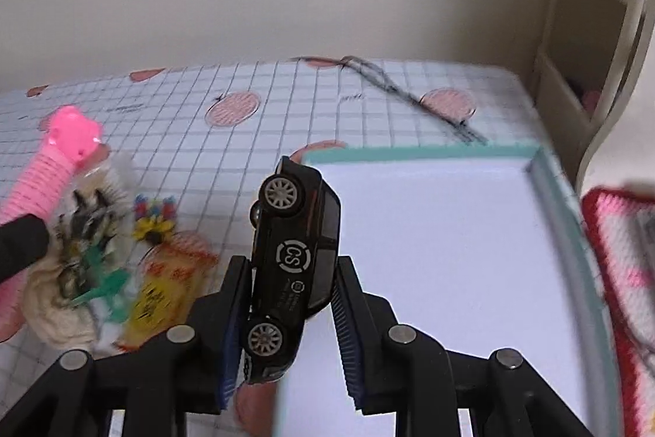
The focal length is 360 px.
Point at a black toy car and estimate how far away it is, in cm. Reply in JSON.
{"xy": [297, 212], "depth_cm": 10.8}
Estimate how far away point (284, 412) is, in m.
0.185
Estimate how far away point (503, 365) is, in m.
0.062
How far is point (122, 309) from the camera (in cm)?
24.5
